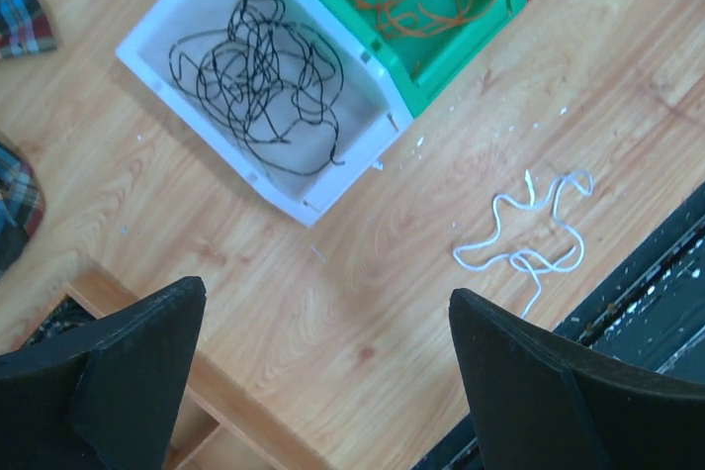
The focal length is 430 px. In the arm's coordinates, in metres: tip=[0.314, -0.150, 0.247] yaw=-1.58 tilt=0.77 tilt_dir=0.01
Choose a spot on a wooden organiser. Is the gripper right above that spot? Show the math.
Wooden organiser: at (210, 429)
Spot straight below the gripper: (332, 229)
Offset right in the image ≈ -0.105 m
Offset up in the image ≈ -0.180 m
Image right, in the arm's axes = (cos(yaw), sin(yaw)) = (cos(-1.58), sin(-1.58)) = (-0.009, -1.000)
Image up, in the arm's axes = (-sin(yaw), cos(yaw)) = (1.000, -0.009)
Move = offset right × image right + offset up × image up = -0.105 × (-0.009, -1.000) + (-0.180) × (1.000, -0.009) = (-0.179, 0.107) m
Target = tip + move = (0.314, -0.150) + (-0.179, 0.107) = (0.135, -0.043) m
Length of the move = √((-0.179)² + 0.107²) = 0.209 m
Lined up (within 0.02 m)? 0.209 ≥ 0.02, so no
